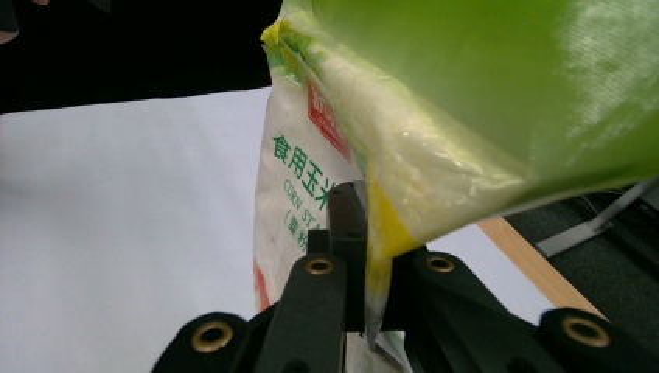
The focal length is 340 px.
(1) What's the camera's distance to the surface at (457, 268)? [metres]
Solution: 0.072 metres
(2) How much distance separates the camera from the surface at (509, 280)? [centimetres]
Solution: 40.1 centimetres
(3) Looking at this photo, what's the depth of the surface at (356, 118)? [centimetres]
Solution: 8.0 centimetres
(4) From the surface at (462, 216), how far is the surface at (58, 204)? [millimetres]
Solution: 421 millimetres
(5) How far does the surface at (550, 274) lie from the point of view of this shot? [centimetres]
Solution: 43.5 centimetres
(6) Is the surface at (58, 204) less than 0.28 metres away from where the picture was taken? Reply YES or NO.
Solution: NO
